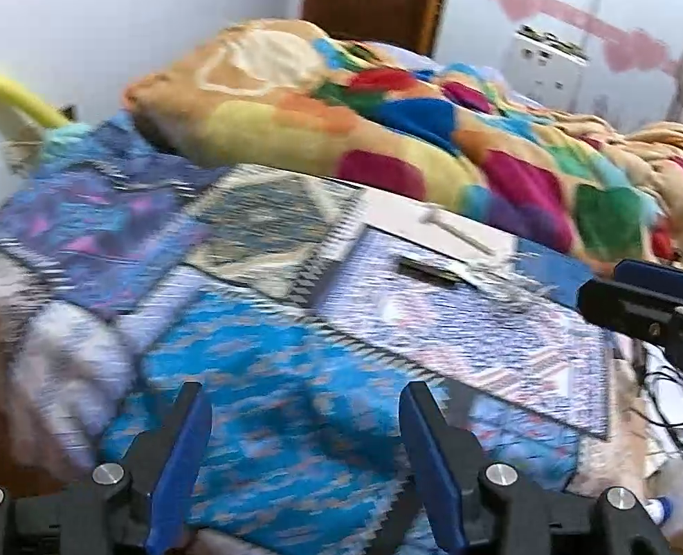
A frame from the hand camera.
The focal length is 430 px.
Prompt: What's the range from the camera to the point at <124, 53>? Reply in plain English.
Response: I'd say 1270 mm.

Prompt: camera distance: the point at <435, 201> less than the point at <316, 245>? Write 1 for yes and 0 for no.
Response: 0

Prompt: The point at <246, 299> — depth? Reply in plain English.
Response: 403 mm or so.

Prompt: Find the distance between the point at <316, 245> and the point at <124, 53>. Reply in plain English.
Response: ~1363 mm

